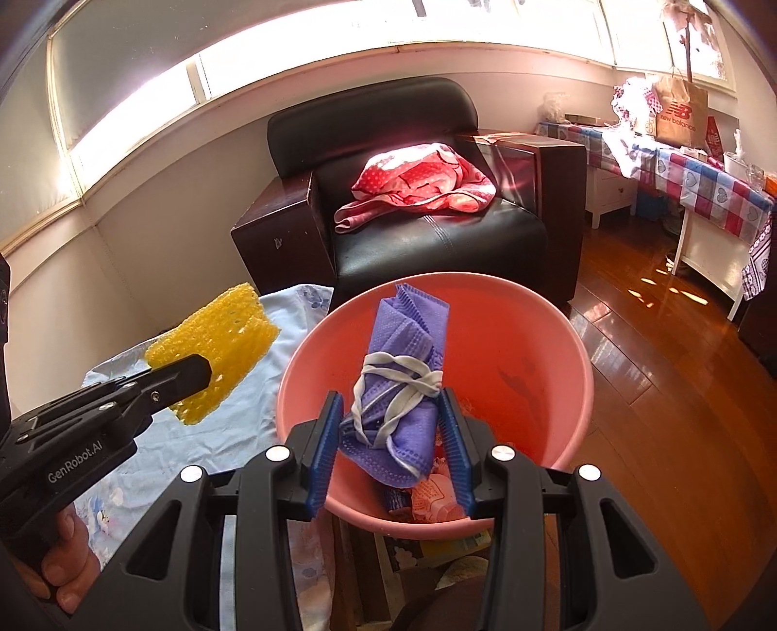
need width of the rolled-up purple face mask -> 1.4 inches
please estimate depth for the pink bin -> 10.9 inches
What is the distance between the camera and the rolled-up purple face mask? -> 4.1 inches
